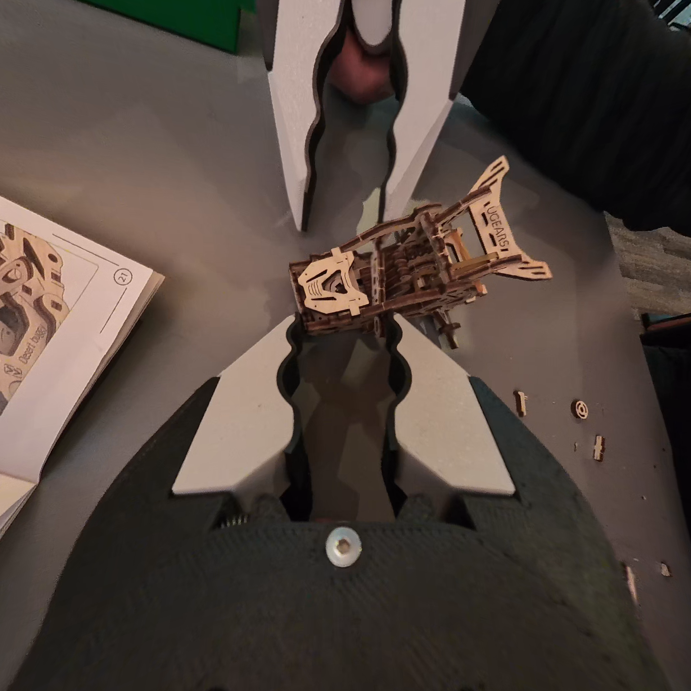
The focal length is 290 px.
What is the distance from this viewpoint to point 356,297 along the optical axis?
0.139m

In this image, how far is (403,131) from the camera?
127 mm

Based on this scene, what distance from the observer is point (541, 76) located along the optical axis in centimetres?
21.6

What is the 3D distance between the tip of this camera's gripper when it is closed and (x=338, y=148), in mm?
124

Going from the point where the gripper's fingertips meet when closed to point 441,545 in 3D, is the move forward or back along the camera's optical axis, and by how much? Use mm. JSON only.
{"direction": "back", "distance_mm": 102}

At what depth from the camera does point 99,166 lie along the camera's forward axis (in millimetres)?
137

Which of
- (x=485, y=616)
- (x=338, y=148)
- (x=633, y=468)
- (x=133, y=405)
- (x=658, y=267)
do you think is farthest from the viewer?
(x=658, y=267)

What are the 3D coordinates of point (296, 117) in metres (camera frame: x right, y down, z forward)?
(-0.022, -0.102, 0.129)

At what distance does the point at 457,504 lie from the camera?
6.1 cm

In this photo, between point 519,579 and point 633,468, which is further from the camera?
point 633,468

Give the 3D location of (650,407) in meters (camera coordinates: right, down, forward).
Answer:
(0.266, 0.054, 0.253)

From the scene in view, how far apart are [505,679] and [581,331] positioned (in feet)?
0.911

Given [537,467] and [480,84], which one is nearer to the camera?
[537,467]

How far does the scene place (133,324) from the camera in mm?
116

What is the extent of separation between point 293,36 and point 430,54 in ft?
0.187

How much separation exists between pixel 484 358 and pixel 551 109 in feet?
0.699

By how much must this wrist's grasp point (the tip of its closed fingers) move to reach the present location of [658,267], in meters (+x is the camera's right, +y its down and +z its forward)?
(1.961, -0.471, 1.667)

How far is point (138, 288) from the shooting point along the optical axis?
0.108 meters

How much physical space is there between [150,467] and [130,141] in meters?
0.165

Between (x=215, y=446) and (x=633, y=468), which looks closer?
(x=215, y=446)

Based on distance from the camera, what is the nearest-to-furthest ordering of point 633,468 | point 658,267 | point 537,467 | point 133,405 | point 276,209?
point 537,467, point 133,405, point 276,209, point 633,468, point 658,267

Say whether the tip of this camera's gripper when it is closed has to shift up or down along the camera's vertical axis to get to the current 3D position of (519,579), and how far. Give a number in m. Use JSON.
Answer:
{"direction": "down", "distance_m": 0.052}

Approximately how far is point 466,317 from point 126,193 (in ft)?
0.674

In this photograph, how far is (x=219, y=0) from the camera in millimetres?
152

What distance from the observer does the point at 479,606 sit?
1.68 inches

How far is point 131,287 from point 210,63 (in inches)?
6.30

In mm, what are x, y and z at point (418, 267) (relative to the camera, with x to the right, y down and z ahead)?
(36, -38, 143)
